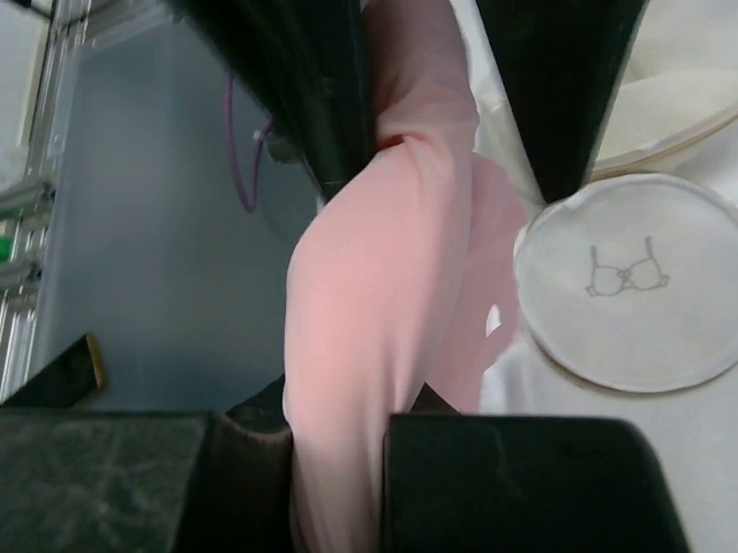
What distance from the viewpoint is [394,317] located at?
0.074 m

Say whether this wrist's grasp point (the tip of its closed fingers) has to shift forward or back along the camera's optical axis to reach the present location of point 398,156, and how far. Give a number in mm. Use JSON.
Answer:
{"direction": "back", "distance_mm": 68}

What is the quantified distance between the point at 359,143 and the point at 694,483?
1.121ft

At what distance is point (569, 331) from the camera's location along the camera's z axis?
0.349 meters

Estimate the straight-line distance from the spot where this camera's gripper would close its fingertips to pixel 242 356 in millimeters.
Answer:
339

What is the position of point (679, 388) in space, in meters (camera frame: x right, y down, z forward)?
(0.210, 0.080, 0.312)

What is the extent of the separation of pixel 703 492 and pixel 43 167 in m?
0.867

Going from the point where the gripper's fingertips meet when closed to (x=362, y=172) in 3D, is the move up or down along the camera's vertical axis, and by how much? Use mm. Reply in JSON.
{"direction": "up", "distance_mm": 37}

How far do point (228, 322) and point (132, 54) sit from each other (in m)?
0.471

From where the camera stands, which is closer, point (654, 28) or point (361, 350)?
point (361, 350)

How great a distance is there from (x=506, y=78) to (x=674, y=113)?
11.83 inches

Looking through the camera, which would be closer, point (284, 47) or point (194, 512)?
point (194, 512)

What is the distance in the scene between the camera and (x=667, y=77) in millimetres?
315

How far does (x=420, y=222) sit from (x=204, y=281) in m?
0.465

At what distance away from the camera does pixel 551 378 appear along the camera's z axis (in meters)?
0.345

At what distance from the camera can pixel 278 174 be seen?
1.633ft

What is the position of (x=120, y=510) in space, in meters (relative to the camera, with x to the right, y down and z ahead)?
(-0.017, 0.016, 0.030)

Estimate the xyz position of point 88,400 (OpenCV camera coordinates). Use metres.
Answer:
(-0.333, 0.145, 0.516)

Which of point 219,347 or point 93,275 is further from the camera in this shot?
point 93,275

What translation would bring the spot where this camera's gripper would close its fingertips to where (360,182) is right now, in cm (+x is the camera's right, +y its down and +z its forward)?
(0.2, -3.5, -6.8)

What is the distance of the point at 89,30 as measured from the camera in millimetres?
728

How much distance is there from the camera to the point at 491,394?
14.09 inches

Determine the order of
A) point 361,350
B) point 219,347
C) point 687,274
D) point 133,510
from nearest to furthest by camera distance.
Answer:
point 133,510, point 361,350, point 687,274, point 219,347

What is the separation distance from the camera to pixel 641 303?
33.5 cm

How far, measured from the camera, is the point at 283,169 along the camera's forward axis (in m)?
0.496

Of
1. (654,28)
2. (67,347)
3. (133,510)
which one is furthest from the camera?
(67,347)

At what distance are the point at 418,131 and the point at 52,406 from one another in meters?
0.618
